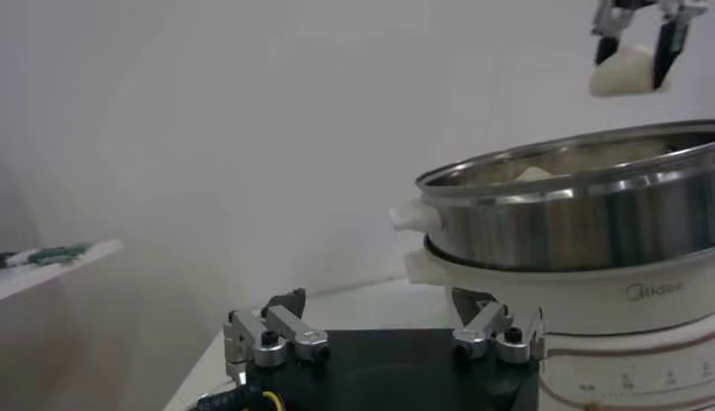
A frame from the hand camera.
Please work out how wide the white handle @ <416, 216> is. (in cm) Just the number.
4.3
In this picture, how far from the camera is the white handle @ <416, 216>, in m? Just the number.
0.360
